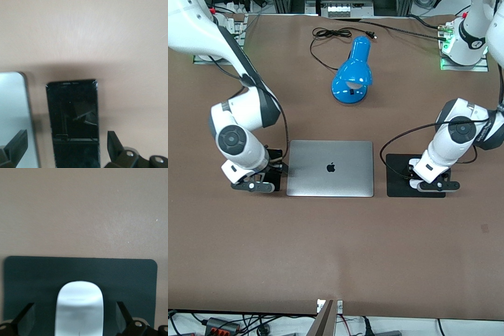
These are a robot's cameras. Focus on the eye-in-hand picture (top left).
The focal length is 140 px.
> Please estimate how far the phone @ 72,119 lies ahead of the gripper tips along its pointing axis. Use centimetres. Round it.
3 centimeters
